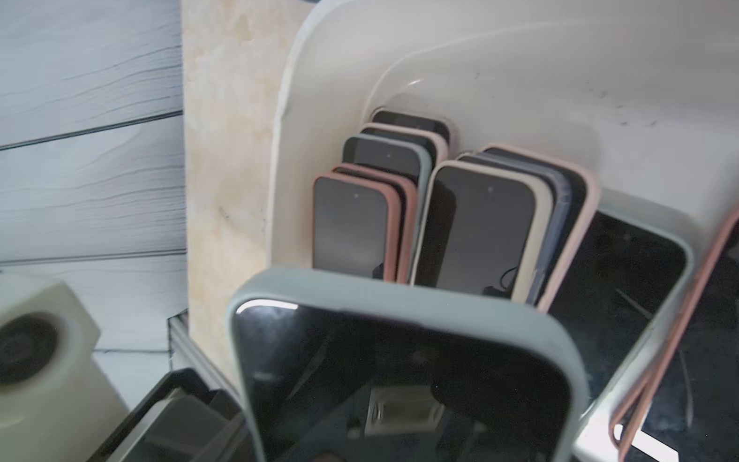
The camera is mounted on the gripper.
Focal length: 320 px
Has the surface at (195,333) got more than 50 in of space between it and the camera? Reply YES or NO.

NO.

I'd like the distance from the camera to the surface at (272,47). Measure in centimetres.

Approx. 33.8 cm.

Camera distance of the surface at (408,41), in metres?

Approx. 0.203 m.

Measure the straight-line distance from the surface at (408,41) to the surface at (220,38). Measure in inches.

Approx. 12.0 in.

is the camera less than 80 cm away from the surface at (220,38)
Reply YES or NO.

YES.

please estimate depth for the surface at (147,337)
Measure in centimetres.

Approx. 59.5 cm.

